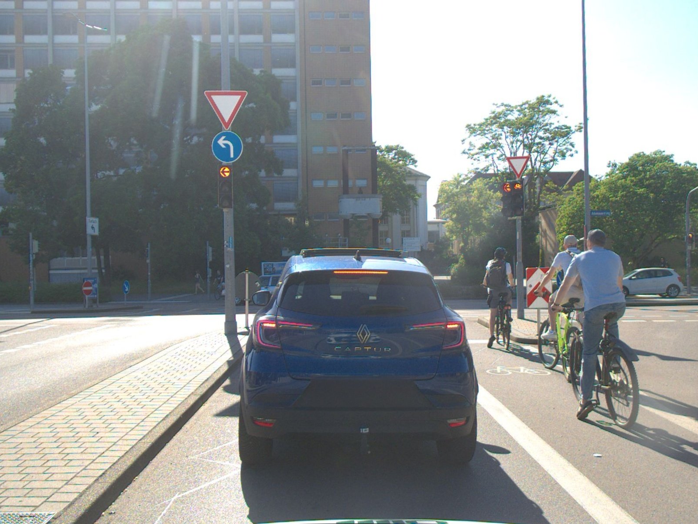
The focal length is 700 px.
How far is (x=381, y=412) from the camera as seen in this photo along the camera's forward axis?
15.8 ft

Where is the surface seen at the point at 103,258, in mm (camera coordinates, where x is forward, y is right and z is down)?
(66396, -23086, -324)

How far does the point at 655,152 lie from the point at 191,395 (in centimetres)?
4652

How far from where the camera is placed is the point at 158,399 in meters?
7.12

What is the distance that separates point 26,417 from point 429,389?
385 centimetres

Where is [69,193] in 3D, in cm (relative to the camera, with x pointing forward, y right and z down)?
(4918, -1946, -455)

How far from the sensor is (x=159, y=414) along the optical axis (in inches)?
254

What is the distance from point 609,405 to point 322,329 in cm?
401

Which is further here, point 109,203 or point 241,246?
point 241,246

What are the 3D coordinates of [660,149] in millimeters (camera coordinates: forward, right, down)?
(47304, 20997, -7239)

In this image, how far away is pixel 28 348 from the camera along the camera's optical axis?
1368 centimetres

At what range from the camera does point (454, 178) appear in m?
79.7

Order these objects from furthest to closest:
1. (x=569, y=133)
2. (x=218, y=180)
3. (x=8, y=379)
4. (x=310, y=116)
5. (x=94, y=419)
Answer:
(x=310, y=116)
(x=569, y=133)
(x=218, y=180)
(x=8, y=379)
(x=94, y=419)

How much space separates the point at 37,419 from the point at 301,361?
2.94 metres

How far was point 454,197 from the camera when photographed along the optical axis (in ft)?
260

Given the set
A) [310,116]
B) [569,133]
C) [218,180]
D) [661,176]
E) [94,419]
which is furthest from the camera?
[310,116]

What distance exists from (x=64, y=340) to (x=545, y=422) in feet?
37.7

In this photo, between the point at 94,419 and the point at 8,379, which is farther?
the point at 8,379

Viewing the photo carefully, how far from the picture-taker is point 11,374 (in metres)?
9.95

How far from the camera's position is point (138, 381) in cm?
831

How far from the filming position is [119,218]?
48.3 metres

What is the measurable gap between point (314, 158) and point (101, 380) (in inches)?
2842
